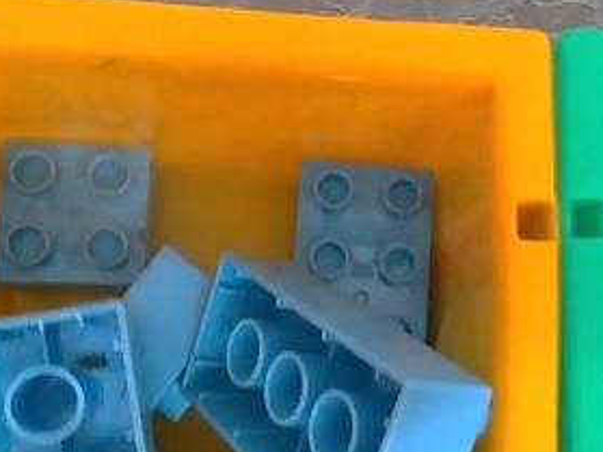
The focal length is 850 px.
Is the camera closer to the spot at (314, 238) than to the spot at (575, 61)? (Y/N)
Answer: N.
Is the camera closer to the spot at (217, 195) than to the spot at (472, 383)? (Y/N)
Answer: N.
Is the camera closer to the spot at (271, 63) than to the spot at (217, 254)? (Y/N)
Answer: Y.
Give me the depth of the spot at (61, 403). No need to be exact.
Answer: 163 mm.
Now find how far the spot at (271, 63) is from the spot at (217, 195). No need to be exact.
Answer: 71 mm.
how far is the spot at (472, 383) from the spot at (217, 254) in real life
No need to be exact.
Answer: 90 mm.
